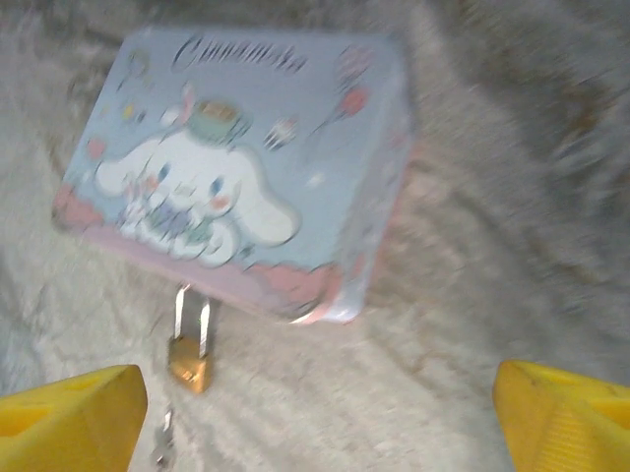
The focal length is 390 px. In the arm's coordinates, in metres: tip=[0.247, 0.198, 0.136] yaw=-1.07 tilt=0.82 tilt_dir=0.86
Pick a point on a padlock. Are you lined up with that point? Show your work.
Padlock: pixel (188, 362)
Where the gripper would land if it went straight down: (402, 369)
Gap right in the picture: about -0.120 m
Gap up in the picture: about 0.005 m
Picture right, in the arm's axes = (cos(yaw), sin(yaw)) = (cos(-1.07), sin(-1.07)) = (0.480, -0.877)
Picture up, in the arm's axes = (-sin(yaw), cos(yaw)) = (0.877, 0.480)
Move = gap right * picture right + gap up * picture up = -0.120 * (0.480, -0.877) + 0.005 * (0.877, 0.480) = (-0.053, 0.108) m
New position = tip + move = (0.247, 0.198) + (-0.053, 0.108) = (0.194, 0.306) m
Distance to move = sqrt((-0.053)^2 + 0.108^2) = 0.120 m
Lined up (within 0.02 m)? 0.120 >= 0.02, so no
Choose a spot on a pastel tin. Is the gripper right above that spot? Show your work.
Pastel tin: pixel (247, 147)
Where the gripper would land if it went straight down: (402, 369)
Gap right in the picture: about -0.050 m
Gap up in the picture: about 0.099 m
Picture right, in the arm's axes = (cos(yaw), sin(yaw)) = (cos(-1.07), sin(-1.07)) = (0.480, -0.877)
Picture up, in the arm's axes = (-sin(yaw), cos(yaw)) = (0.877, 0.480)
Move = gap right * picture right + gap up * picture up = -0.050 * (0.480, -0.877) + 0.099 * (0.877, 0.480) = (0.063, 0.091) m
New position = tip + move = (0.247, 0.198) + (0.063, 0.091) = (0.310, 0.289) m
Distance to move = sqrt(0.063^2 + 0.091^2) = 0.111 m
Lined up (within 0.02 m)? 0.111 >= 0.02, so no
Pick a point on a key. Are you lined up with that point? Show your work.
Key: pixel (162, 447)
Where the gripper would land if it went straight down: (402, 369)
Gap right in the picture: about -0.153 m
Gap up in the picture: about -0.046 m
Picture right, in the arm's axes = (cos(yaw), sin(yaw)) = (cos(-1.07), sin(-1.07)) = (0.480, -0.877)
Picture up, in the arm's axes = (-sin(yaw), cos(yaw)) = (0.877, 0.480)
Move = gap right * picture right + gap up * picture up = -0.153 * (0.480, -0.877) + (-0.046) * (0.877, 0.480) = (-0.114, 0.112) m
New position = tip + move = (0.247, 0.198) + (-0.114, 0.112) = (0.133, 0.310) m
Distance to move = sqrt((-0.114)^2 + 0.112^2) = 0.160 m
Lined up (within 0.02 m)? 0.160 >= 0.02, so no
